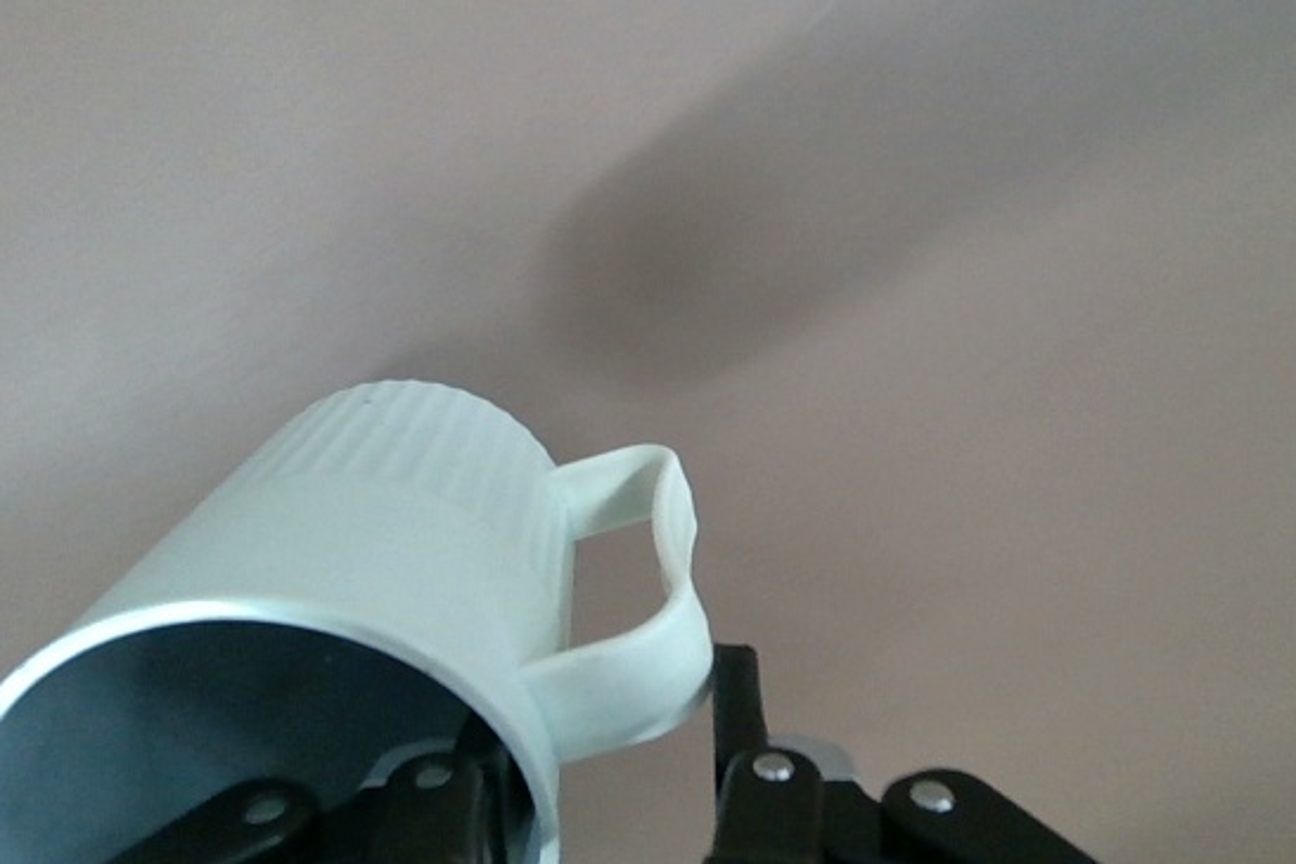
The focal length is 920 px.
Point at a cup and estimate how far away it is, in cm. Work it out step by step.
Position in the image: (363, 592)
Endpoints: (43, 650), (709, 650)
Span in pixels = 709 - 43 = 666 px
Physical span: about 9.1 cm
Distance from the camera = focal length * physical span / span in pixels = 920 * 9.1 / 666 = 12.6 cm
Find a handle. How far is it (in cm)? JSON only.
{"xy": [617, 692], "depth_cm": 13.4}
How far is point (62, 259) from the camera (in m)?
0.30
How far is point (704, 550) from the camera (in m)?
0.35
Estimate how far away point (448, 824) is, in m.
0.11
